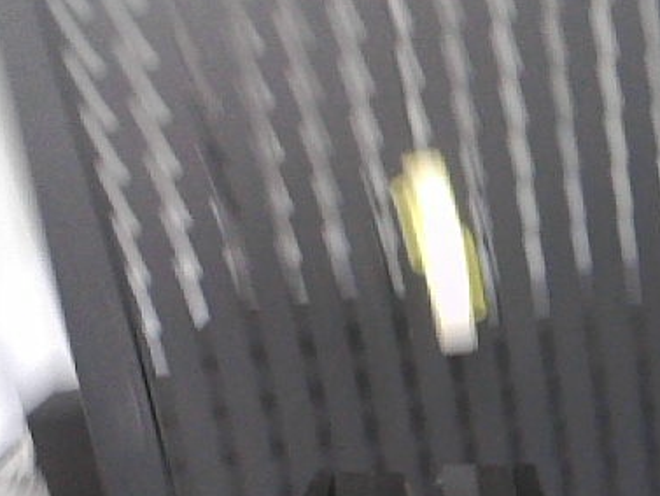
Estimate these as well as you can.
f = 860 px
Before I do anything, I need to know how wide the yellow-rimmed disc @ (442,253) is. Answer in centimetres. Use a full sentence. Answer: The real-world width of the yellow-rimmed disc @ (442,253) is close to 2.2 centimetres.
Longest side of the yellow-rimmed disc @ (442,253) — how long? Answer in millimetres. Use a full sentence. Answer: In the real world, the longest dimension of the yellow-rimmed disc @ (442,253) is about 68 millimetres.
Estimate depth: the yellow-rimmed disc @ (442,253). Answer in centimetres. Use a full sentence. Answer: The range from the camera to the yellow-rimmed disc @ (442,253) is 27.7 centimetres.
